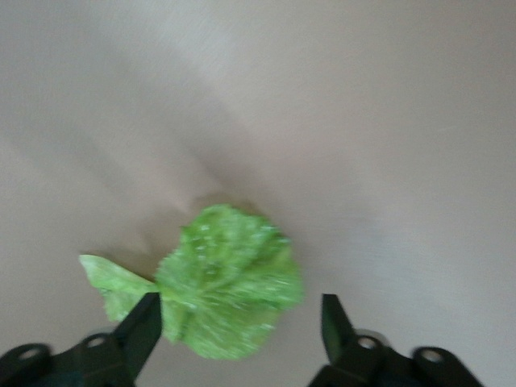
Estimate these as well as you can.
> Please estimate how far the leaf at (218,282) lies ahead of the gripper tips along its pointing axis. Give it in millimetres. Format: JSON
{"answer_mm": 78}
